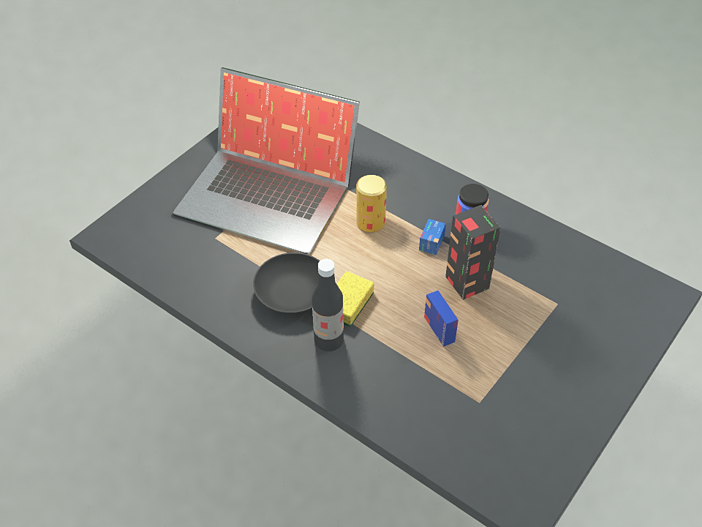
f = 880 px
When you look at this photo, can you tell me which of the two, the laptop at (275, 162) or the box at (472, 251), is positioned farther away from the camera that took it?
Answer: the laptop
Roughly how far is the bottle at (327, 309) from the laptop at (275, 162) in the actual scene? No need to be exact.
Answer: 2 ft
Say the depth of the bottle at (327, 309). No need to be exact.
Answer: 5 ft
